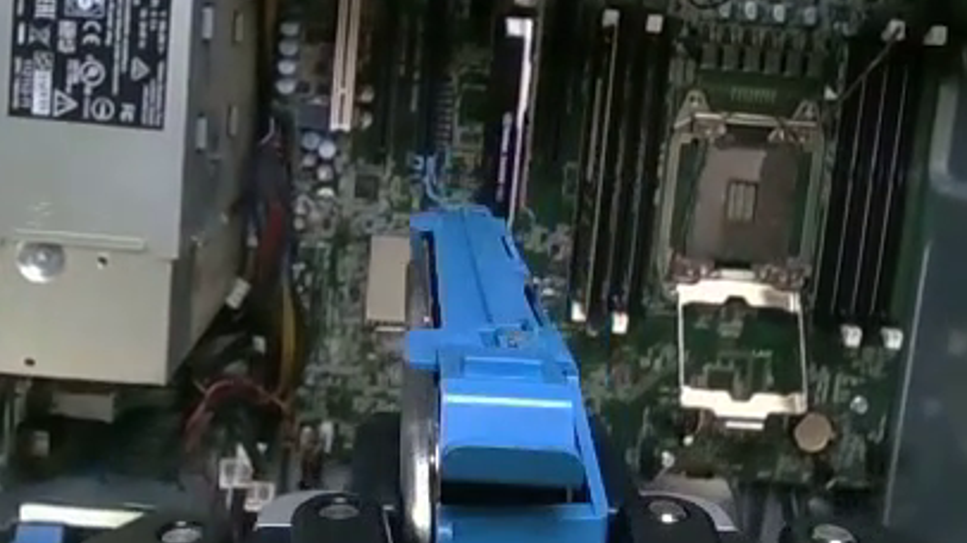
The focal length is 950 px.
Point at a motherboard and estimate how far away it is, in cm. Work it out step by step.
Position in the image: (660, 63)
Opposite edges: (282, 128), (907, 177)
Span in pixels = √((907 - 282)² + (177 - 128)²) = 627 px
Real span ≈ 30.6 cm
Distance = focal length · real span / span in pixels = 950 · 30.6 / 627 = 46.4 cm
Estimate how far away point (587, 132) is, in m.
0.452
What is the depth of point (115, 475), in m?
0.362
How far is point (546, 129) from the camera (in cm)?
45.0
